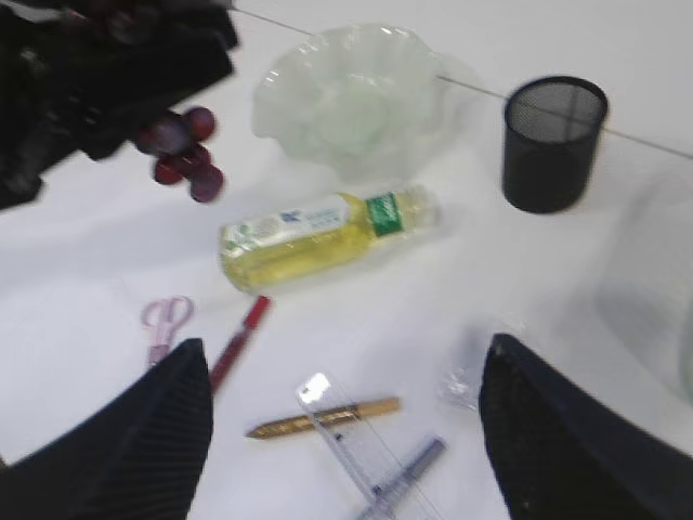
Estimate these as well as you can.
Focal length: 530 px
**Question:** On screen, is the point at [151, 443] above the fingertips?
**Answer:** No.

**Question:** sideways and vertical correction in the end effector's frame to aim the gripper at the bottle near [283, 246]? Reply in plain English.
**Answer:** Shift 5.1 cm to the left and 14.0 cm down.

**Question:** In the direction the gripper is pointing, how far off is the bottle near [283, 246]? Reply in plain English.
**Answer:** 35.6 cm in the pointing direction.

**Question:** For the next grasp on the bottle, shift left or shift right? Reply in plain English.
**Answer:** It's left for the bottle.

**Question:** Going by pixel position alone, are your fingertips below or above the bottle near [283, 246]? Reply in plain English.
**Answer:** The fingertips appear below the bottle near [283, 246] in the frame.

